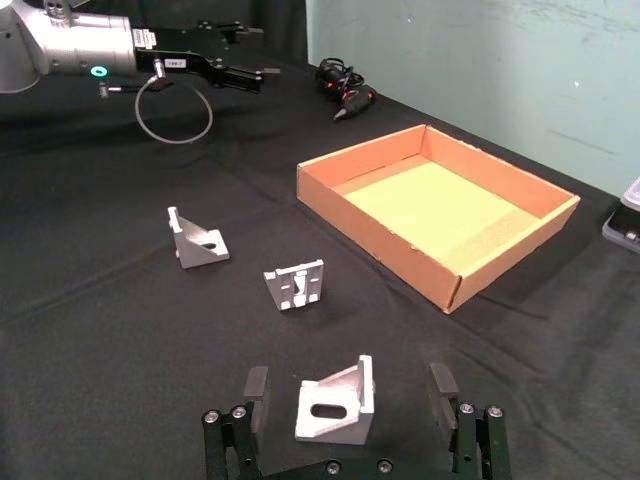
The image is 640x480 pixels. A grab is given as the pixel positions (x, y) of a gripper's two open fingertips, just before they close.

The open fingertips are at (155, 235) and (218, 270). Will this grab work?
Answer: Yes

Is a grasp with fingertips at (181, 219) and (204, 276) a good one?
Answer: Yes

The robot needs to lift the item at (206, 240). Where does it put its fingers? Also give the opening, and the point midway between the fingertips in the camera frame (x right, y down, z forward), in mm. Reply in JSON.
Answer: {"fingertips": [[154, 243], [236, 251]], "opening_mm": 69, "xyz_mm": [-103, 5, 327]}

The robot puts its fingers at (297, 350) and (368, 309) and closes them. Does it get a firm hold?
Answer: No

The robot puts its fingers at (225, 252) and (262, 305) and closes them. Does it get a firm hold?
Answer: No

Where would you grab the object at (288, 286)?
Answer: [[257, 298], [332, 294]]

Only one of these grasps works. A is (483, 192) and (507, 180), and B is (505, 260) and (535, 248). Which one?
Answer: A

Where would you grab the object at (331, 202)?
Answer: [[500, 242], [542, 265]]

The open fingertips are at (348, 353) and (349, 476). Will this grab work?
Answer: Yes

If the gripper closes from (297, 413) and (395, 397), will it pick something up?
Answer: Yes

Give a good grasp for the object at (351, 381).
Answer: [[330, 372], [350, 451]]

